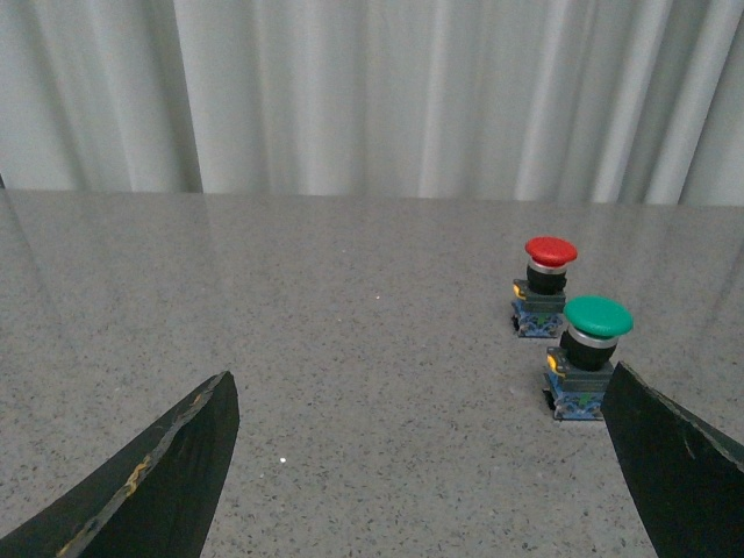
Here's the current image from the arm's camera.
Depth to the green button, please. The camera sees the green button at a depth of 26.6 cm.
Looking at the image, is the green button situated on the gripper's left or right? With respect to the fingers, the green button is located on the right.
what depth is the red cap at The red cap appears at a camera distance of 34.5 cm.
